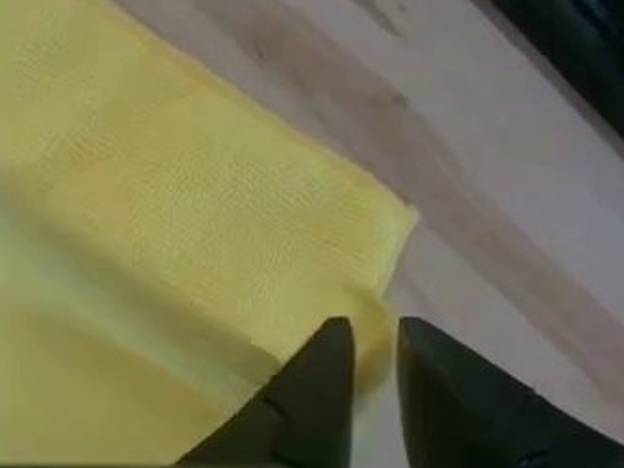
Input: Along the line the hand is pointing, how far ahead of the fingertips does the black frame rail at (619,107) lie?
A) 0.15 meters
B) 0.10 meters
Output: A
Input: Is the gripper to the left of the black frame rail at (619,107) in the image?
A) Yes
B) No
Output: A
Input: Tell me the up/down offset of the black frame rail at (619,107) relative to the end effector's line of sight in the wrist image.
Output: up by 0.02 meters
